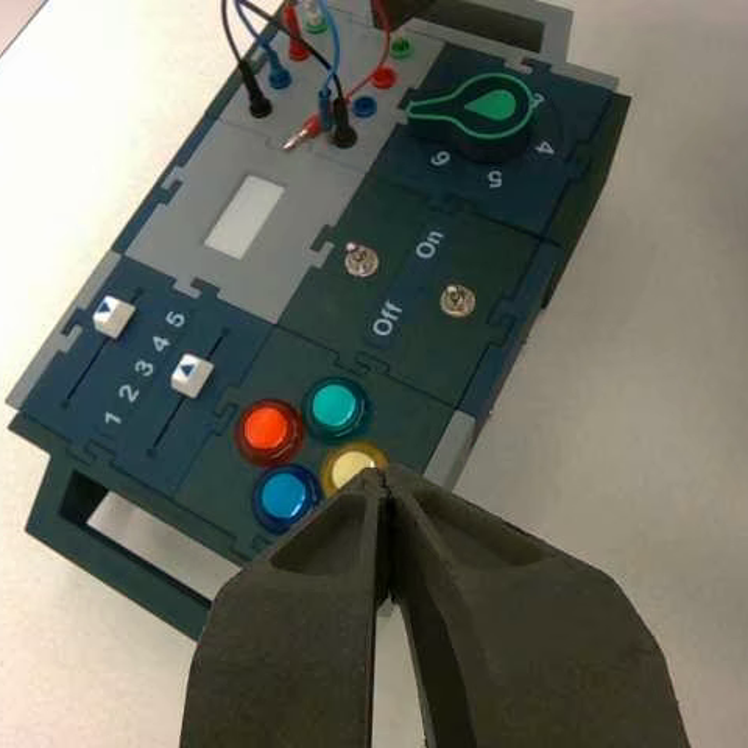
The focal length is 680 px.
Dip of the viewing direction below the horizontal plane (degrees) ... 69 deg
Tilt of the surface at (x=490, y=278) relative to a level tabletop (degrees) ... 0 deg
